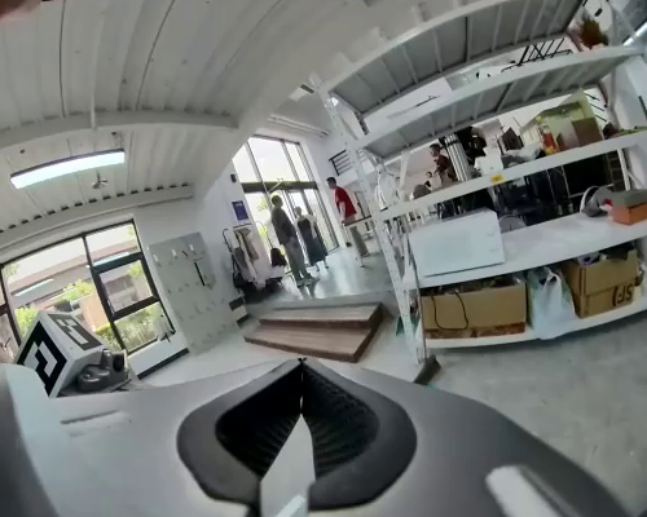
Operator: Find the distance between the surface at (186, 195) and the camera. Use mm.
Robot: I'd say 3005 mm.
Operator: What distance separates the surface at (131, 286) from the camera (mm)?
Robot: That's 2385 mm.
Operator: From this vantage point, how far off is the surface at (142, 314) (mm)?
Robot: Its depth is about 2439 mm.
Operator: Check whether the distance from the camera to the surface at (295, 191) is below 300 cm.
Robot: no
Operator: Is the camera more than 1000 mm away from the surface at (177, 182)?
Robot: yes
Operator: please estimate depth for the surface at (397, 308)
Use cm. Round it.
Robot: 180 cm from the camera.
